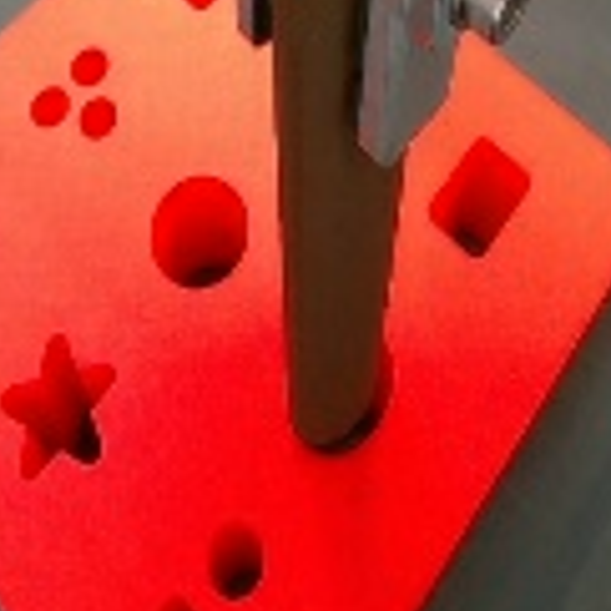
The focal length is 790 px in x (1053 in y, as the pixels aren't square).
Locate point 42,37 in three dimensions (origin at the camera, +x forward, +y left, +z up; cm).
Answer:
(31.5, 10.7, 8.2)

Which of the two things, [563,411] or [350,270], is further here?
[563,411]

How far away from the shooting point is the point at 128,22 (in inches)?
12.47

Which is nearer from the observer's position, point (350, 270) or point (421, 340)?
point (350, 270)

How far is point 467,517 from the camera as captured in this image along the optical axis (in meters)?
0.248

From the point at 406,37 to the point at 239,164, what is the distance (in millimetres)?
182

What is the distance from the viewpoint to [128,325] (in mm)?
270

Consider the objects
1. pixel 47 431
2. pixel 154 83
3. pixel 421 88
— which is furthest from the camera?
pixel 154 83

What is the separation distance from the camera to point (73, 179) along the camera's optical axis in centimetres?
29.1

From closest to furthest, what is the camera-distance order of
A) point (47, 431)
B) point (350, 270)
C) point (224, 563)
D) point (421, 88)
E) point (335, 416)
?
1. point (421, 88)
2. point (350, 270)
3. point (335, 416)
4. point (224, 563)
5. point (47, 431)

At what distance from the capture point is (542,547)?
0.294 metres

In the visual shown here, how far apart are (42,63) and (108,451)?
128mm

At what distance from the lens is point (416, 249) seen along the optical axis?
0.918ft

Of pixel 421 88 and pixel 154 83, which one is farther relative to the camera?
pixel 154 83

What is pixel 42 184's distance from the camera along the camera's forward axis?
290mm

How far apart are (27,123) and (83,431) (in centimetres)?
9.1

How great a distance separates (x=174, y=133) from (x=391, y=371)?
0.106 m

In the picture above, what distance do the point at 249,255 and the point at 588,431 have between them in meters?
0.140

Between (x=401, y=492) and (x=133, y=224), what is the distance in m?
0.117

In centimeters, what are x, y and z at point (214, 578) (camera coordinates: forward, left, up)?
(25.2, 2.8, -6.3)

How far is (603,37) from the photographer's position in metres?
0.376

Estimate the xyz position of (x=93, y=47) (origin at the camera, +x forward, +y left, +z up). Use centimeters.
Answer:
(31.3, 8.6, 7.8)

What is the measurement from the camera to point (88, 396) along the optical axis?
0.905 feet
